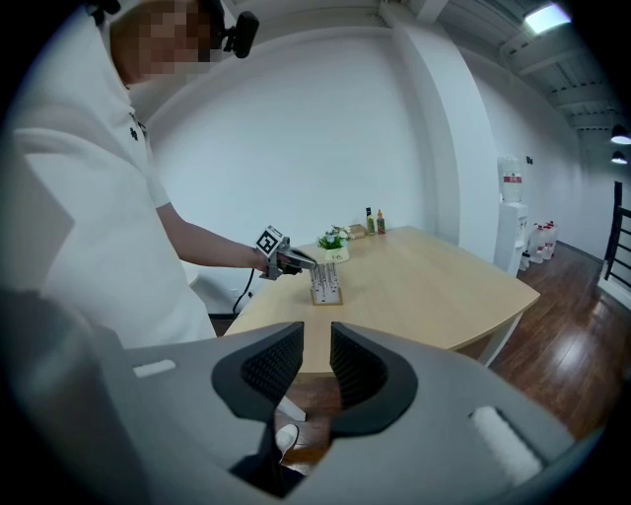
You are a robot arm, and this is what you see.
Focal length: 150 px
Find the real distance, not the image one, between the spot at pixel x=369, y=180 and the spot at pixel x=191, y=253. A rough figure will do. Around 44 inches, point to point.
How far back from the lens is the spot at pixel x=196, y=214? A rough figure will do. Maybe 47 inches.
Distance, the spot at pixel x=427, y=180 to the spot at pixel x=356, y=189? A rough figure will do. approx 23 inches
The spot at pixel x=236, y=325 further away than the spot at pixel x=356, y=189? (Y/N) N
Tell me the distance from the viewpoint to the spot at pixel x=290, y=161. A rough figure will do. I'd estimate 39 inches.
